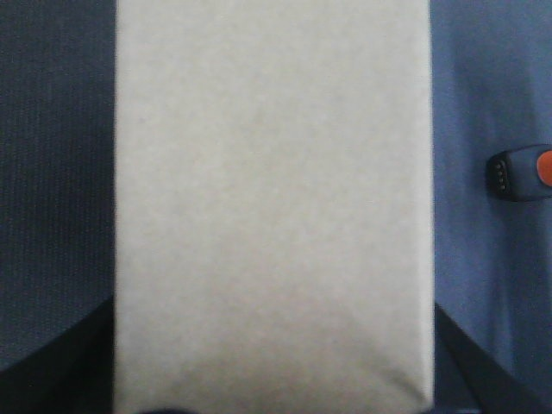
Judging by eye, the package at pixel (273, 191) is 0.076 m from the camera.
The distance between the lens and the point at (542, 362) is 0.406 m.
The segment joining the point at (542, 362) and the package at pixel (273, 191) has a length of 0.452 m.
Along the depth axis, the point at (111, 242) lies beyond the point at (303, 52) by 0.142 m.
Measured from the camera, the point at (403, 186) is 0.075 m away.
